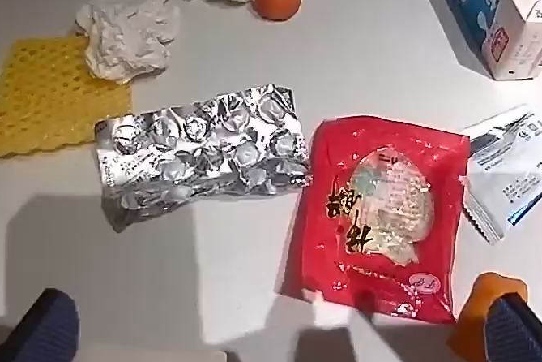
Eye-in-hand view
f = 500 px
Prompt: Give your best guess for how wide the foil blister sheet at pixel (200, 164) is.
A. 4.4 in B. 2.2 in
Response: B

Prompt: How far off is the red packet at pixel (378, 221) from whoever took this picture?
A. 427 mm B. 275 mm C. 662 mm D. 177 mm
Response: B

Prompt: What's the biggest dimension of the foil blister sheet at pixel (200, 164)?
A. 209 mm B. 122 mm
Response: B

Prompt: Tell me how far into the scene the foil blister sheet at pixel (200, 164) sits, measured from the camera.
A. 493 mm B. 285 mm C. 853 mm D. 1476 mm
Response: B

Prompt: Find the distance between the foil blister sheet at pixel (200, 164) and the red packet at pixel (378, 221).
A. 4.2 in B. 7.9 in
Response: A

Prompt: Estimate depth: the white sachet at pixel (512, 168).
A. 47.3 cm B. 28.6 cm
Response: B

